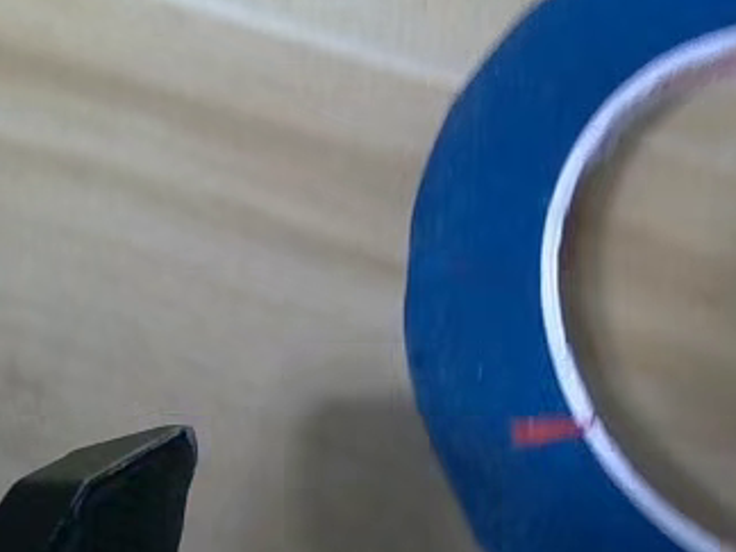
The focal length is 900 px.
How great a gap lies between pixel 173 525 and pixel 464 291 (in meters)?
0.052

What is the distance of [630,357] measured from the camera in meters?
0.122

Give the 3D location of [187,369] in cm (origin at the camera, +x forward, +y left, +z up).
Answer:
(12.4, 2.5, -1.3)

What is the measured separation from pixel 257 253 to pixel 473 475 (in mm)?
44

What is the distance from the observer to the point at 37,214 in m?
0.133

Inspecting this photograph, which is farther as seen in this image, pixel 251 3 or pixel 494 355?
pixel 251 3

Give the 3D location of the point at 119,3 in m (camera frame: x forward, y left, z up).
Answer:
(0.146, 0.038, 0.041)

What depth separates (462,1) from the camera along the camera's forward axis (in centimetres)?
14.4

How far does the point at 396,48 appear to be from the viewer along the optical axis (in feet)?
0.463

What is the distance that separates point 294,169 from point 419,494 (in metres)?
0.051

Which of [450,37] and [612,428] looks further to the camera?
[450,37]

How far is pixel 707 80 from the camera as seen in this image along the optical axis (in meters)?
0.137

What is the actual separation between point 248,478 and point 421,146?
0.054 m

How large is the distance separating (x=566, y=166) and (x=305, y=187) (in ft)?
0.123

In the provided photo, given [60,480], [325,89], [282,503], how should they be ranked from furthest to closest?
1. [325,89]
2. [282,503]
3. [60,480]

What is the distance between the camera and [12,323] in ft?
0.417

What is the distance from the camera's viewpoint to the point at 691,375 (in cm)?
12.1

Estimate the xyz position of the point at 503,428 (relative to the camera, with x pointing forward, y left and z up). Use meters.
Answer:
(0.116, -0.018, -0.020)

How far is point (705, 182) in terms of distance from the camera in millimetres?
132

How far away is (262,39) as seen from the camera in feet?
0.468

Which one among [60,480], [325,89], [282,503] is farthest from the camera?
[325,89]

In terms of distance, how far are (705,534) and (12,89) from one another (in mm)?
118

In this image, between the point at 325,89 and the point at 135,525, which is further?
the point at 325,89
